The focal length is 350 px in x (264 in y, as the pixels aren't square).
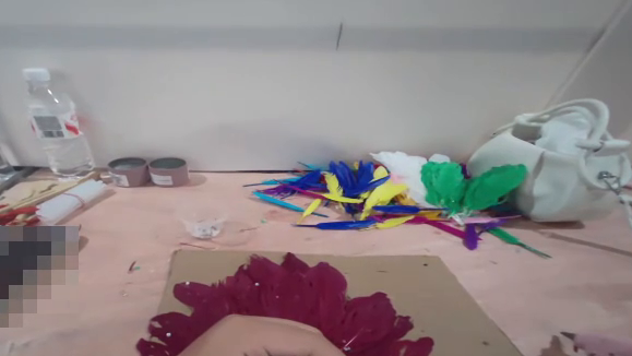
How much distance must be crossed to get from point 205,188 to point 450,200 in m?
0.376

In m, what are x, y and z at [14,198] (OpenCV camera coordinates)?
(-0.470, 0.039, 0.471)

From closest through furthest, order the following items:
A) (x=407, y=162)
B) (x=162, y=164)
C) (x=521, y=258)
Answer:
(x=521, y=258)
(x=162, y=164)
(x=407, y=162)

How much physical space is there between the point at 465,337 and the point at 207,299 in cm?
24.0

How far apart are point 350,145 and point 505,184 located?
0.828 ft

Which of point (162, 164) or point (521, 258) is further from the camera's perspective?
point (162, 164)

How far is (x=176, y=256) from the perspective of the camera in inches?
15.05

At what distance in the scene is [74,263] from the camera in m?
0.347

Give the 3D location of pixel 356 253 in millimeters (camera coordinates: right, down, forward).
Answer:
(48, 124, 431)

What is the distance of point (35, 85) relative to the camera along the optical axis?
461 mm

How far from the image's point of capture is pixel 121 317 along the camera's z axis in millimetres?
282

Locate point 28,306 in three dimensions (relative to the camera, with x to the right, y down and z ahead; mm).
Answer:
(-299, 176, 296)

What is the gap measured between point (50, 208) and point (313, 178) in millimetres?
418

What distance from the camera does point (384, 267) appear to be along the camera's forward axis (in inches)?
16.02

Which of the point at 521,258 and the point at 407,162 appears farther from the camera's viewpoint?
the point at 407,162

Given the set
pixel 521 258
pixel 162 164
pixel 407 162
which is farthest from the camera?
pixel 407 162

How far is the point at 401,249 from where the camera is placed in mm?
454

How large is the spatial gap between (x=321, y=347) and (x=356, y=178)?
457 millimetres

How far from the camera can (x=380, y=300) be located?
34.7 cm

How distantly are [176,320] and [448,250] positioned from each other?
34.5 cm

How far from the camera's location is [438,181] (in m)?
0.579

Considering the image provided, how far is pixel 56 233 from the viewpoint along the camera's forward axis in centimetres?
33.9
